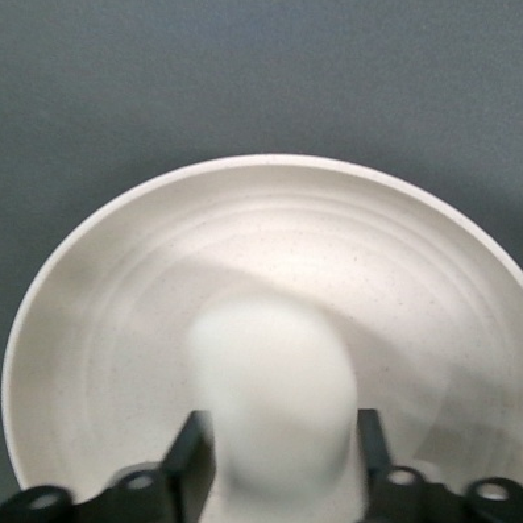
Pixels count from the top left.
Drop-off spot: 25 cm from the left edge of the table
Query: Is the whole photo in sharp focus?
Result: No, the part between the gripper's jaws is blurry.
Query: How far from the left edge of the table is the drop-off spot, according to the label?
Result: The label puts the drop-off spot 25 cm from the left edge of the table.
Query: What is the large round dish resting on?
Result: A plain grey surface
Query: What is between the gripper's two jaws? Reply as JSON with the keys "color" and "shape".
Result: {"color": "white", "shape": "rounded, egg-like"}
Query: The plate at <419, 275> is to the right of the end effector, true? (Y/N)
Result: Y.
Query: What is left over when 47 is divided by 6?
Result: The remainder is 5, since 6 times 7 is 42.
